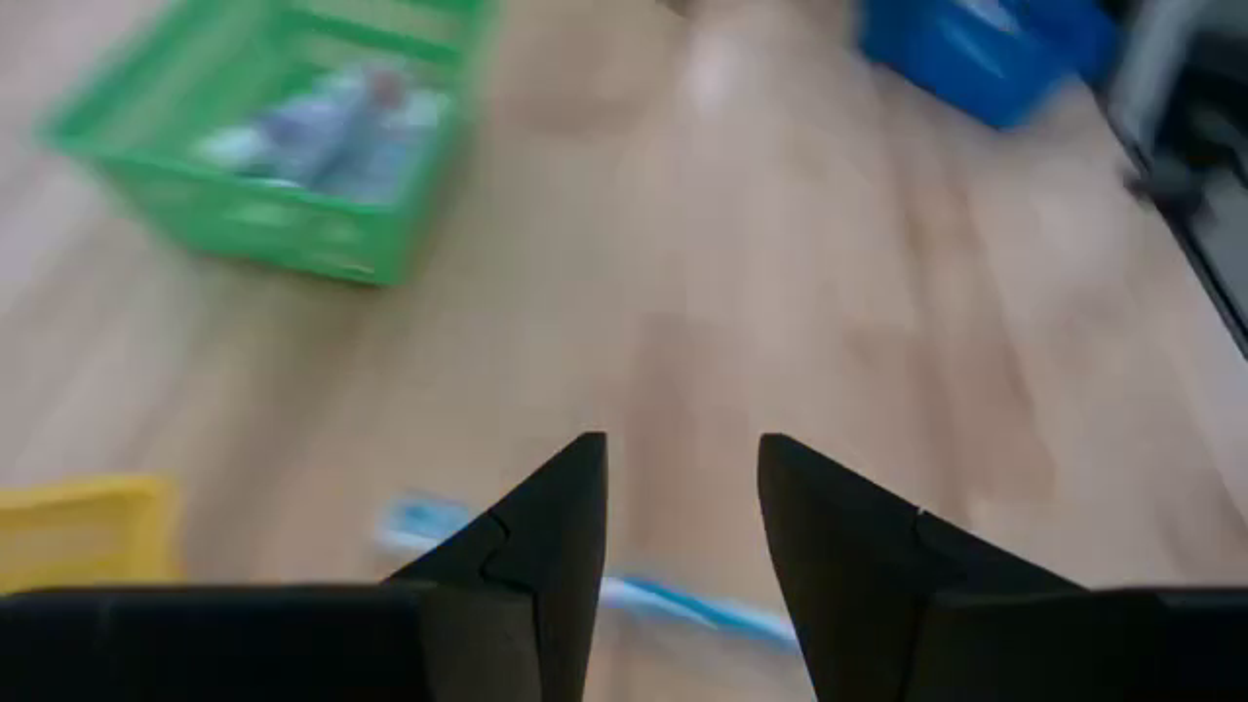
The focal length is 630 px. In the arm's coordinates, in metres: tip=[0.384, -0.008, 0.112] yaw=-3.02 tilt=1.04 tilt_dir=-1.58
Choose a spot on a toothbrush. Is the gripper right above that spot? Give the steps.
Toothbrush: at (663, 603)
Spot straight below the gripper: (586, 645)
Error right in the image ~ 0.024 m
Error up in the image ~ 0.011 m
Image right, in the arm's axes = (cos(yaw), sin(yaw)) = (cos(-3.02), sin(-3.02)) = (-0.993, -0.121)
Image up, in the arm's axes = (-sin(yaw), cos(yaw)) = (0.121, -0.993)
Move = error right * image right + error up * image up = 0.024 * (-0.993, -0.121) + 0.011 * (0.121, -0.993) = (-0.023, -0.014) m
Goal = tip + move = (0.384, -0.008) + (-0.023, -0.014) = (0.361, -0.022) m
Length of the move = sqrt((-0.023)**2 + (-0.014)**2) = 0.027 m
Lined up (within 0.02 m)? 0.027 >= 0.02, so no
